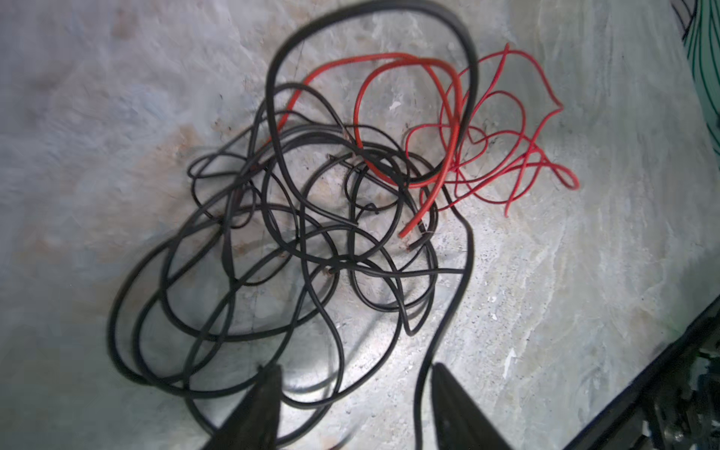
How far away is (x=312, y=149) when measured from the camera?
16.0cm

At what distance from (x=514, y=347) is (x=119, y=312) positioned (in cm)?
25.7

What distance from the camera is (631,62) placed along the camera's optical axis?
0.316m

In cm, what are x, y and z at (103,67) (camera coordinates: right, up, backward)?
(-12.7, 7.8, -12.7)

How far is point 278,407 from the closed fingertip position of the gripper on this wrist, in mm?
28

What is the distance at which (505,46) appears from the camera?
0.774 ft

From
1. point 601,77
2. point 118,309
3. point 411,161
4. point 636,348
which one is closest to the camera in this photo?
point 118,309

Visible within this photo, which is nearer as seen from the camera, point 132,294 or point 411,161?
point 132,294

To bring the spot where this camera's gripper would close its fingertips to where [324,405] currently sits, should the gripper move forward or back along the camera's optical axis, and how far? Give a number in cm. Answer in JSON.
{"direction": "forward", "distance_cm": 4.5}

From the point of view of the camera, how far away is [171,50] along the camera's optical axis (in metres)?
0.138

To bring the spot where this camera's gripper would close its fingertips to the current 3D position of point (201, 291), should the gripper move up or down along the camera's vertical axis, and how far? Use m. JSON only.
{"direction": "up", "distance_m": 0.022}

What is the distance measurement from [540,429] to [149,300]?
0.939 feet

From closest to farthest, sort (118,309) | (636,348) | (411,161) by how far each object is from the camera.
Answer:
1. (118,309)
2. (411,161)
3. (636,348)

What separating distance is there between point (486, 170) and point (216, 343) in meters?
0.223

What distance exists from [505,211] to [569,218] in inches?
3.32

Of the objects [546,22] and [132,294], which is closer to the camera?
[132,294]

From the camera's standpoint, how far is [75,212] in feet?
0.386

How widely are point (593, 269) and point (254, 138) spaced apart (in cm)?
32.0

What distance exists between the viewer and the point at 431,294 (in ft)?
0.586

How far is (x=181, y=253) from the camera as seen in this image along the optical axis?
0.428 feet

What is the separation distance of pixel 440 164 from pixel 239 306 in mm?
162

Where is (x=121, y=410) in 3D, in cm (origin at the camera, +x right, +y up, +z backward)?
(-10.7, -7.7, -11.6)

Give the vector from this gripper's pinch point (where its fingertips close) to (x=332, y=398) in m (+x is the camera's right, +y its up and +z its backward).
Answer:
(-0.011, -0.036, -0.046)

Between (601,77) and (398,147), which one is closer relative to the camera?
(398,147)

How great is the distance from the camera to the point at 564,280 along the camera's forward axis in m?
0.231

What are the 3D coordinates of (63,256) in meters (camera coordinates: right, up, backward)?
(-0.132, -0.010, -0.114)

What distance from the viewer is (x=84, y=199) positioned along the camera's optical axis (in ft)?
0.391
